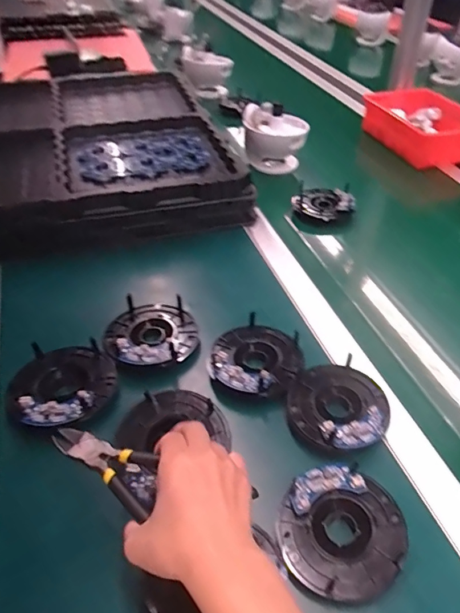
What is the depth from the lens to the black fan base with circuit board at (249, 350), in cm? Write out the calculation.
Edge pixels: (215, 341), (296, 377)
Real size across the line of sight: about 9.6 cm
Apparent size = sqrt((296 - 215)^2 + (377 - 341)^2) = 89 px
Focal length: about 450 px
Depth = focal length * real size / apparent size = 450 * 9.6 / 89 = 48.5 cm
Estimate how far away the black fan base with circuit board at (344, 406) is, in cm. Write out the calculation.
Edge pixels: (287, 425), (384, 393)
Real size across the line of sight: about 10.1 cm
Apparent size = sqrt((384 - 287)^2 + (425 - 393)^2) = 102 px
Depth = focal length * real size / apparent size = 450 * 10.1 / 102 = 44.6 cm
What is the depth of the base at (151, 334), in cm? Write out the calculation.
Edge pixels: (102, 339), (200, 339)
Real size across the line of sight: about 11.0 cm
Apparent size = 200 - 102 = 98 px
Depth = focal length * real size / apparent size = 450 * 11.0 / 98 = 50.5 cm
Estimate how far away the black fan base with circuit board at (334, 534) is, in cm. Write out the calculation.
Edge pixels: (341, 464), (342, 605)
Real size across the line of sight: about 11.3 cm
Apparent size = sqrt((342 - 341)^2 + (605 - 464)^2) = 141 px
Depth = focal length * real size / apparent size = 450 * 11.3 / 141 = 36.1 cm
